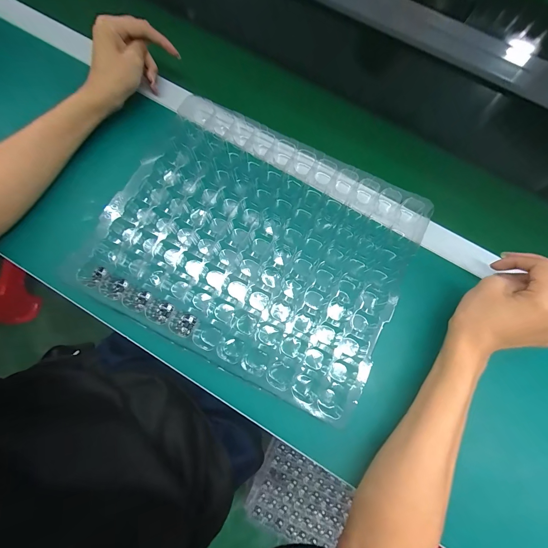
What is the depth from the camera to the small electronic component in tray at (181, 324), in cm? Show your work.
Edges: (188, 313), (178, 335)
True size parallel to the image plane ≈ 2.9 cm
Apparent size = sqrt((188 - 178)^2 + (335 - 313)^2) = 24 px
Focal length ≈ 260 px
Depth = focal length * true size / apparent size = 260 * 2.9 / 24 = 31.4 cm
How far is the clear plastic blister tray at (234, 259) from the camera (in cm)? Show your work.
Edges: (117, 193), (391, 317)
True size parallel to the image plane ≈ 38.8 cm
Apparent size = sqrt((391 - 117)^2 + (317 - 193)^2) = 301 px
Depth = focal length * true size / apparent size = 260 * 38.8 / 301 = 33.5 cm
